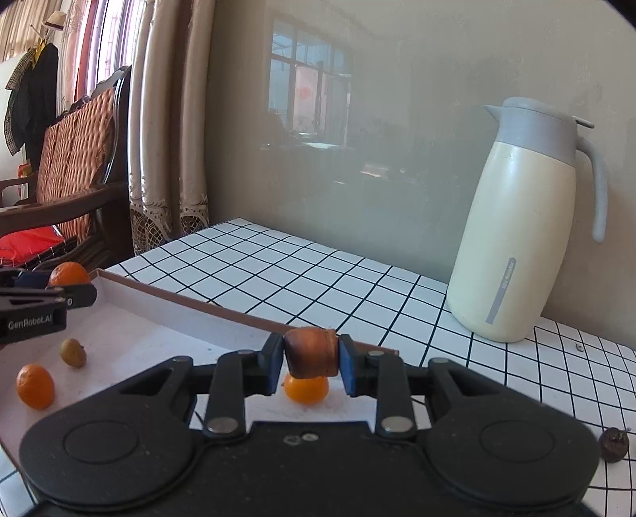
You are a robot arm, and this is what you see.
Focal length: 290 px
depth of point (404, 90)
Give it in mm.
The depth is 370 millimetres.

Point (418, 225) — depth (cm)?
Point (418, 225) sits about 43.6 centimetres away.

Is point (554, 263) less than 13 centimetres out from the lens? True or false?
false

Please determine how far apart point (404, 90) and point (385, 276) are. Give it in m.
Estimated: 0.285 metres.

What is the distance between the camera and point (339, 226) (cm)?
About 51.1 centimetres.

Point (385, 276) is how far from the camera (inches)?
16.5 inches, roughly.

